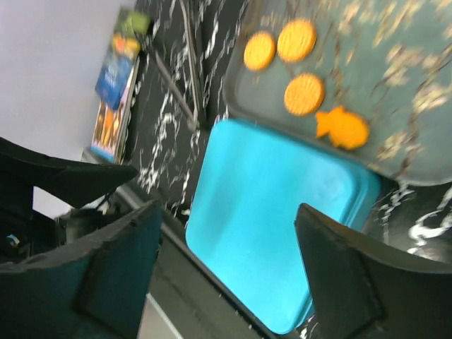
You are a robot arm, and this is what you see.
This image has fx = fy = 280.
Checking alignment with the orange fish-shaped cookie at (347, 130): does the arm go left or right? Going by the photo, right.
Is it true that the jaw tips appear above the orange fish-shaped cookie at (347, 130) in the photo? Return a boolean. False.
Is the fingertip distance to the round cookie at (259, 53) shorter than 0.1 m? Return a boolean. False
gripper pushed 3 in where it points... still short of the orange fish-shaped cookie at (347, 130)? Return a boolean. True
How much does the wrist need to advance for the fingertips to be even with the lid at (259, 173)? Around 10.7 cm to go.
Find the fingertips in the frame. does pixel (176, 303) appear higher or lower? In the frame, pixel (176, 303) appears lower than the fingertips.
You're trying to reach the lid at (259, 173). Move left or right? I'd say right.
